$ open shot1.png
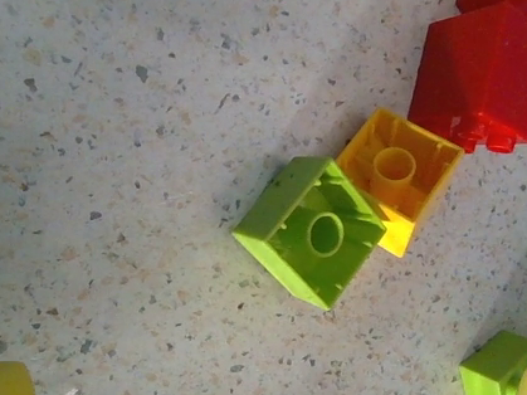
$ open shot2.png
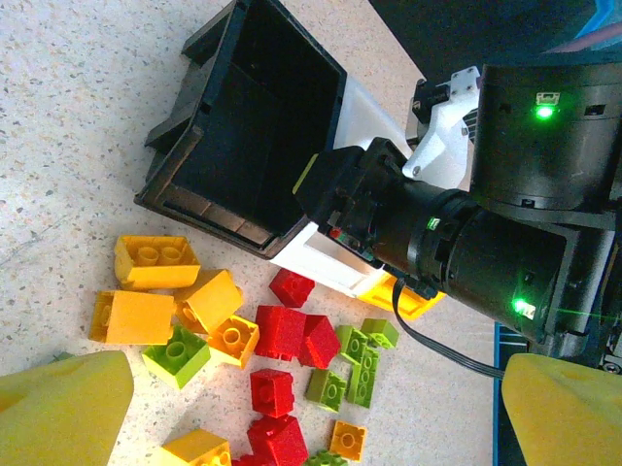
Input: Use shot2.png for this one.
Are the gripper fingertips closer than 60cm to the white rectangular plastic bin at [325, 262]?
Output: yes
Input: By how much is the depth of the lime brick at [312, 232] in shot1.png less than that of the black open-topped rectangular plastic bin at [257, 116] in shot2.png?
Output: 21.6cm
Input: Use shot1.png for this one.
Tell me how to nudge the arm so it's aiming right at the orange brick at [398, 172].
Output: 4.0cm right, 1.2cm up
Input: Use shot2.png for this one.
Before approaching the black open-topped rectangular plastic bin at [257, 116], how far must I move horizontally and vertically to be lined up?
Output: 5.8cm left, 0.7cm up
